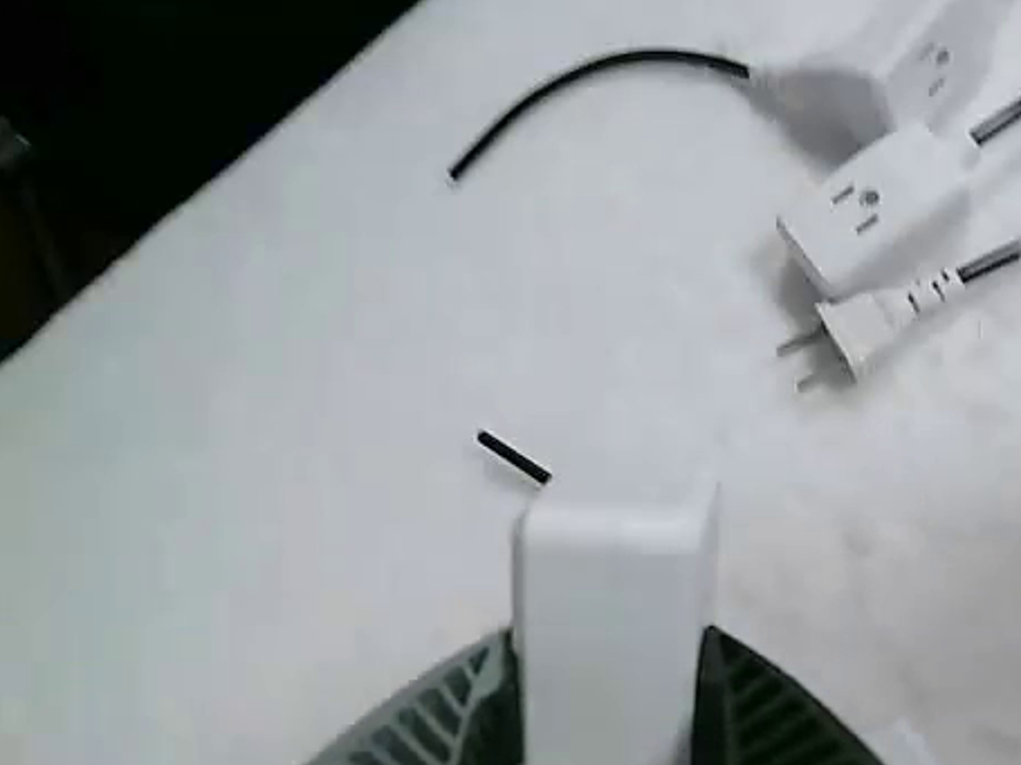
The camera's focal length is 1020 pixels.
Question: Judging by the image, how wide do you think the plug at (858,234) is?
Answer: Just about 30 millimeters.

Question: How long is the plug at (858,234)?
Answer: I make the plug at (858,234) about 53 millimeters.

